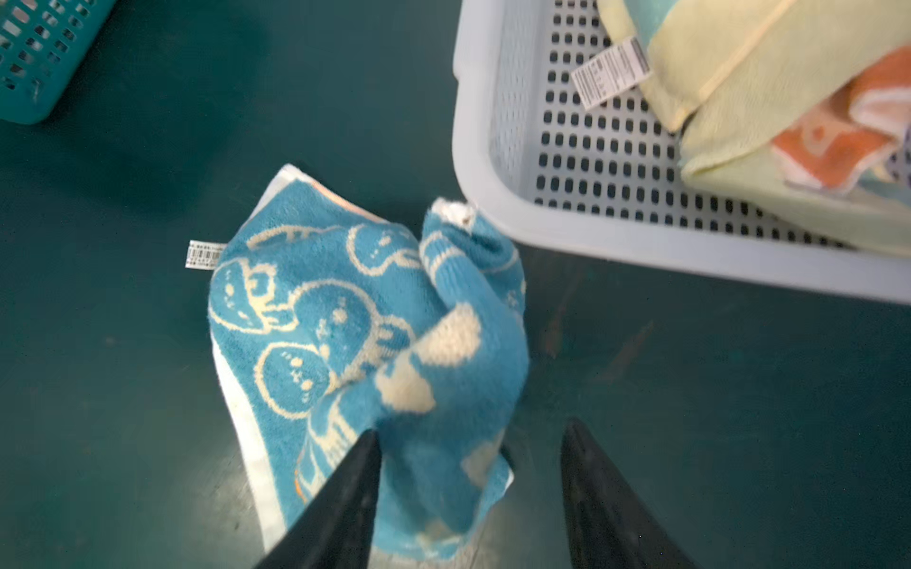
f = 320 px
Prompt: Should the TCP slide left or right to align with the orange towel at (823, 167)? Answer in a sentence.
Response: With respect to the fingers, the orange towel at (823, 167) is located on the right.

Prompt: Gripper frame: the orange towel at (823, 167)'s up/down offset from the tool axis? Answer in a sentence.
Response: Viewed through the wrist-mounted camera, the orange towel at (823, 167) is displaced vertically from the gripper's boresight by 5cm up.

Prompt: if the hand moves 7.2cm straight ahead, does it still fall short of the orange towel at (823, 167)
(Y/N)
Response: Y

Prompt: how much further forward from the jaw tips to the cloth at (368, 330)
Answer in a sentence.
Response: Projected onto the approach axis, the distance from the fingertips to the cloth at (368, 330) comes to 6cm.

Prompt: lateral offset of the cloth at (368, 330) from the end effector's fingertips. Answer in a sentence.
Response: For the fingers to line up with the cloth at (368, 330), the hand should shift 4cm to the left.

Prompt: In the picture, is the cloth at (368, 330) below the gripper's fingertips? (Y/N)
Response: N.

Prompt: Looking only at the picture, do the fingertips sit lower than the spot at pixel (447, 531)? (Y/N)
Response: N.

